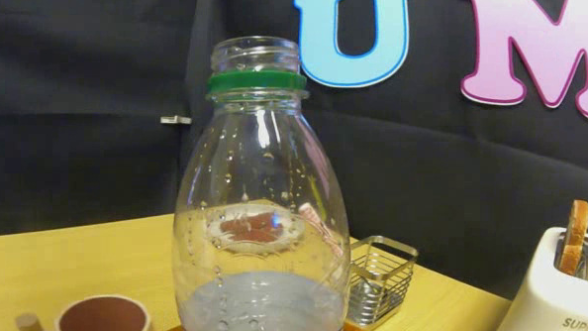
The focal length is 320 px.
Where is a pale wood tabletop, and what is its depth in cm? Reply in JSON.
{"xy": [21, 271], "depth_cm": 39.2}
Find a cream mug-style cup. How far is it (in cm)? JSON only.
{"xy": [102, 328], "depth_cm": 23.2}
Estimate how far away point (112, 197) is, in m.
0.981
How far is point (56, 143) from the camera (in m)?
0.844
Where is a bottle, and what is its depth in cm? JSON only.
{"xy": [260, 251], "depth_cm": 9.2}
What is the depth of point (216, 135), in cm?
9.8
